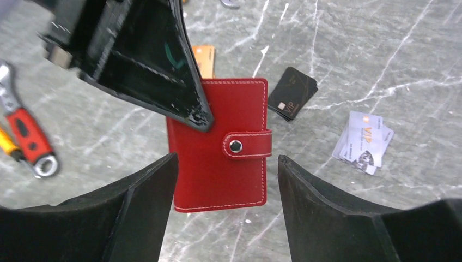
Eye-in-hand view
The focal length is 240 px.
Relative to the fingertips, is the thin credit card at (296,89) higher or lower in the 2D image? higher
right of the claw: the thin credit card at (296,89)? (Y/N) Y
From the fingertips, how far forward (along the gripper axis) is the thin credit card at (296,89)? 23.4cm
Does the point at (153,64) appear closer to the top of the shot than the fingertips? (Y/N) Y
